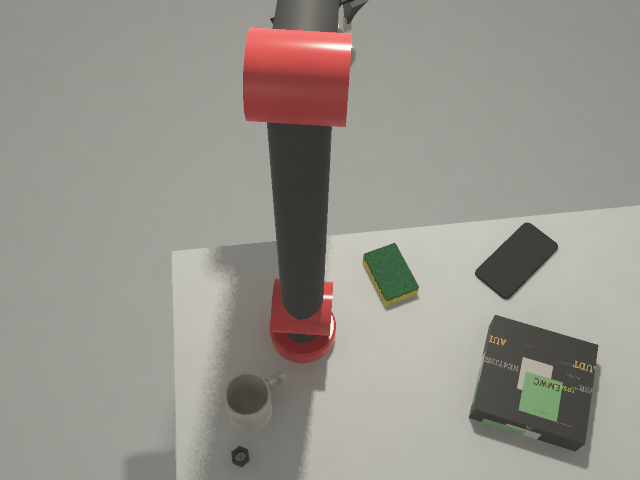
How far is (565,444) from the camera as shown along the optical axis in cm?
110.5

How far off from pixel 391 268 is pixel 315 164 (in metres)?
0.549

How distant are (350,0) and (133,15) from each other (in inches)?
70.38

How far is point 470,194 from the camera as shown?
224.7 centimetres

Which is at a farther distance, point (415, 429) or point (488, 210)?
point (488, 210)

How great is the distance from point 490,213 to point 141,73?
1.268 m

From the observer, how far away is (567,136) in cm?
237.1

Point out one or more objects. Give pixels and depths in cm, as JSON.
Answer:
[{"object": "sponge", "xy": [390, 274], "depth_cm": 124.0}]

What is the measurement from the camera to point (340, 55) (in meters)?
0.613

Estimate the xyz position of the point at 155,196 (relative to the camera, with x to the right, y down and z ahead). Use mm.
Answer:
(-508, -134, 2223)

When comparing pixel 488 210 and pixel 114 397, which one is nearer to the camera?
pixel 114 397

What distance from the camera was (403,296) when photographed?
1232 millimetres

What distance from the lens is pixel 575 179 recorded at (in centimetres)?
228.3

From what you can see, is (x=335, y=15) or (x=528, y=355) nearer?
(x=335, y=15)

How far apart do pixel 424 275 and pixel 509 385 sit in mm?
247

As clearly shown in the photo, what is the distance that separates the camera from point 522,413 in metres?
1.100

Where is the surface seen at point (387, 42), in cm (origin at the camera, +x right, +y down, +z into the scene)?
(24.1, -70.6, 257.4)

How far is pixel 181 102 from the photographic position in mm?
2416
